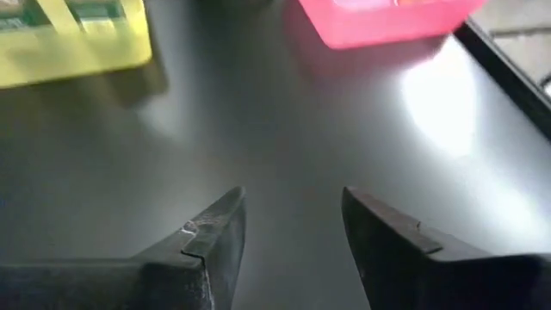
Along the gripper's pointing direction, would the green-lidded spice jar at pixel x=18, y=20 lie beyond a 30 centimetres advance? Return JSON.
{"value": false}
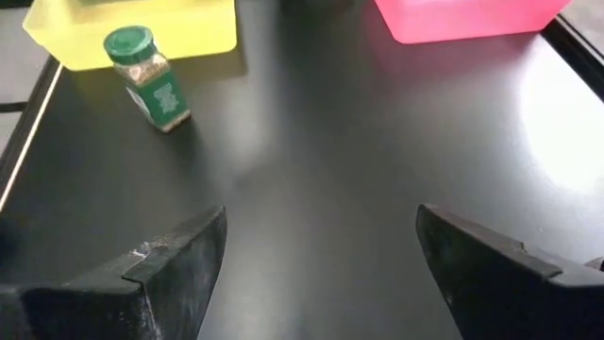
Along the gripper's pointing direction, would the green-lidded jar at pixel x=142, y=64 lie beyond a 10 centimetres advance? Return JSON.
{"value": true}
